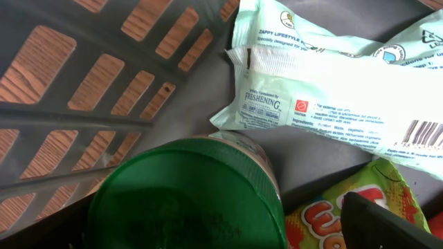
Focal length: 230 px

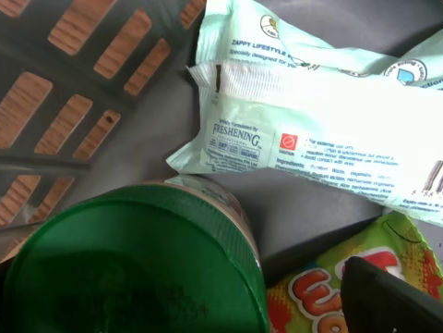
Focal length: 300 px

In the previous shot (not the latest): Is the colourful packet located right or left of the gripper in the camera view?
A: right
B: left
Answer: A
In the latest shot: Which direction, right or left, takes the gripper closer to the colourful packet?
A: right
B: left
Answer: A
